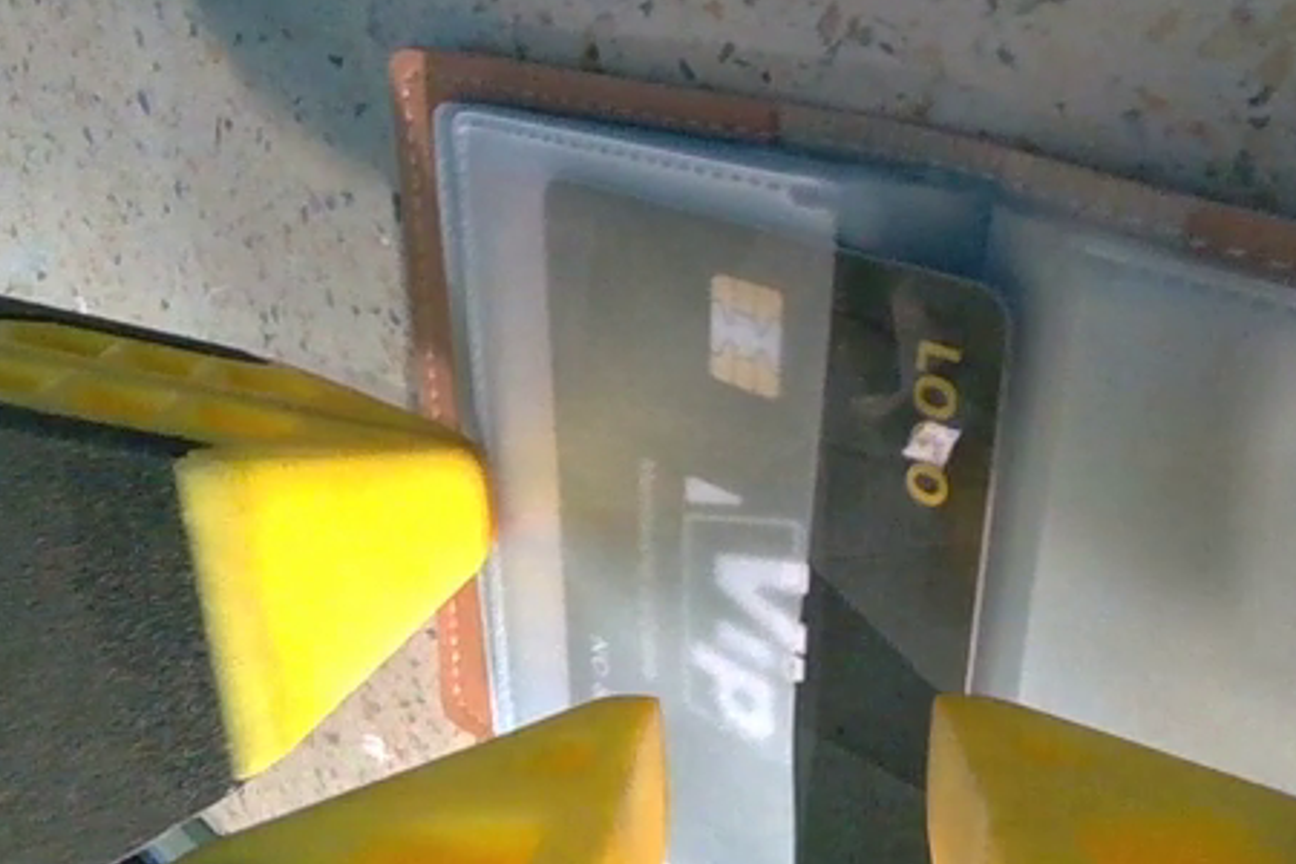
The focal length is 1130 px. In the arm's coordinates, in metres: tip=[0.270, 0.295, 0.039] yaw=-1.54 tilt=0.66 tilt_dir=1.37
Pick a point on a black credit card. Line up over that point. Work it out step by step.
Black credit card: at (905, 499)
Spot straight below the gripper: (906, 655)
Error right in the image ~ -0.001 m
Error up in the image ~ 0.016 m
Image right, in the arm's axes = (cos(yaw), sin(yaw)) = (cos(-1.54), sin(-1.54)) = (0.031, -1.000)
Image up, in the arm's axes = (-sin(yaw), cos(yaw)) = (1.000, 0.031)
Move = error right * image right + error up * image up = -0.001 * (0.031, -1.000) + 0.016 * (1.000, 0.031) = (0.016, 0.001) m
New position = tip + move = (0.270, 0.295) + (0.016, 0.001) = (0.286, 0.296) m
Distance to move = sqrt(0.016**2 + 0.001**2) = 0.016 m
Lined up to begin with (within 0.02 m)? 0.016 < 0.02, so yes
